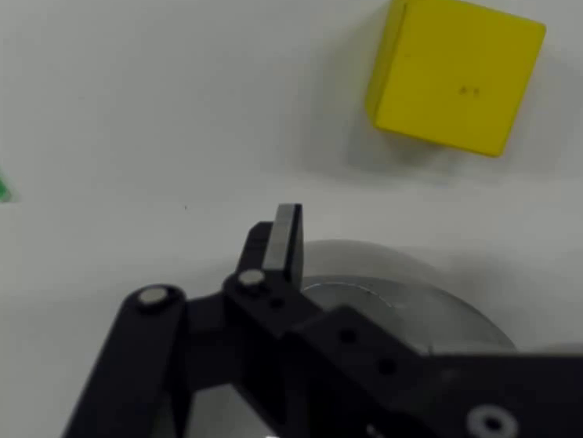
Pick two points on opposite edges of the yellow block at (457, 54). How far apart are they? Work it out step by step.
Actual size ~ 4.9 cm
Edge pixels: (434, 142), (471, 4)
Size in the image = sqrt((471 - 434)**2 + (142 - 4)**2) = 143 px
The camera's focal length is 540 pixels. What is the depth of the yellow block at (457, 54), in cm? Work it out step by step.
Depth = focal length * actual size / size in the image = 540 * 4.9 / 143 = 18.5 cm
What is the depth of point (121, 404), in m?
0.08
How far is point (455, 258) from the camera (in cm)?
26.0
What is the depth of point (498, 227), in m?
0.26
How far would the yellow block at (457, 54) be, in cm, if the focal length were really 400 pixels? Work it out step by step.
Depth = focal length * actual size / size in the image = 400 * 4.9 / 143 = 13.7 cm
